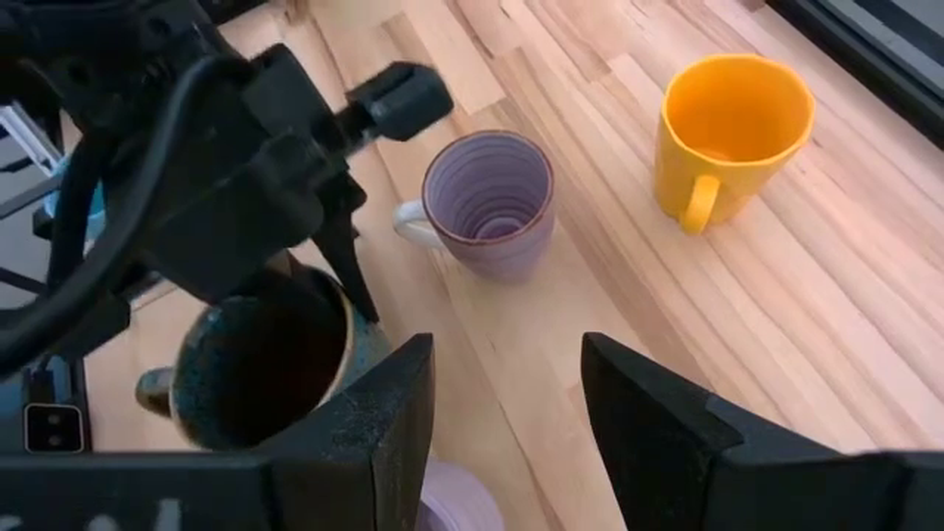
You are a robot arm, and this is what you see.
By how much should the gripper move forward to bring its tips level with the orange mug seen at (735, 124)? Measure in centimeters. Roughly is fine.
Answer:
I'd say 27 cm.
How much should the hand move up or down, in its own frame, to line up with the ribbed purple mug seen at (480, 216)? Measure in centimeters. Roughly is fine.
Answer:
Shift 4 cm down.
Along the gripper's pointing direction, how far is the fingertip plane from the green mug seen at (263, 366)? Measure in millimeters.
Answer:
Approx. 141 mm.
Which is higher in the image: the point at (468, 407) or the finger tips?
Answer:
The finger tips are higher in the image.
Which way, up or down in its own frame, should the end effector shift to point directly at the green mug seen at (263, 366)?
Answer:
Shift down.
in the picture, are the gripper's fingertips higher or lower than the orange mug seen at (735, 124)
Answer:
In the picture, the gripper's fingertips appear lower than the orange mug seen at (735, 124).
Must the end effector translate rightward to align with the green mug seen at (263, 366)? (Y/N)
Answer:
N
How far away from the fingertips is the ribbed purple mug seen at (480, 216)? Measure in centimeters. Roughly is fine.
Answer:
28 cm, roughly.
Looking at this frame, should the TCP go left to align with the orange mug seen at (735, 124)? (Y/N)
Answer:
N
